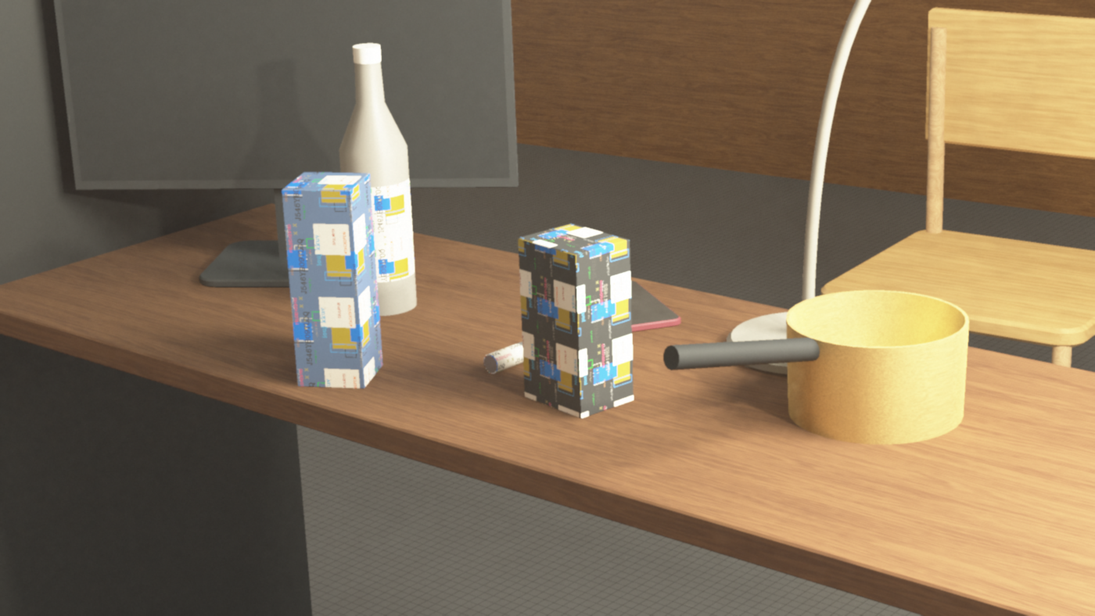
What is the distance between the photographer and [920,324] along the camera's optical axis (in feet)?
6.200

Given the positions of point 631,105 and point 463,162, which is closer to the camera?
point 463,162

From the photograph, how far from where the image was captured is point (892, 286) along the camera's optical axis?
10.177ft

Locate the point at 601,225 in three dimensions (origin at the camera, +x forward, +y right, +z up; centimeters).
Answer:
(519.0, 14.6, 22.1)

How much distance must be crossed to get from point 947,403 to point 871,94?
368.5cm

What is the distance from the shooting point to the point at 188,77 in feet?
7.601

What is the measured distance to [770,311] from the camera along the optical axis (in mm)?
2152

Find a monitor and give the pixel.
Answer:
(280, 98)

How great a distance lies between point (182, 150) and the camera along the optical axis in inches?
92.40

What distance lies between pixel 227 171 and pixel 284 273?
14.7cm

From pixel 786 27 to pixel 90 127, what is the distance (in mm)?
3396

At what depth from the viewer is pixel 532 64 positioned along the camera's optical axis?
19.737 ft

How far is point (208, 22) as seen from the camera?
2.293m

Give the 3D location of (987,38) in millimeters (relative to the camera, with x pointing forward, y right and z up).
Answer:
(3235, 736, 451)

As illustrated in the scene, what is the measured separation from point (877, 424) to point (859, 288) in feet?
4.426

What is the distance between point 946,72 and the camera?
10.807ft

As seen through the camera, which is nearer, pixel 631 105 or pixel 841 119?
pixel 841 119

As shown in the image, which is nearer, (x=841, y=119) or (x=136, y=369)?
(x=136, y=369)

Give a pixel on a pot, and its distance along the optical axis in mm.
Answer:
(858, 375), 1758 mm
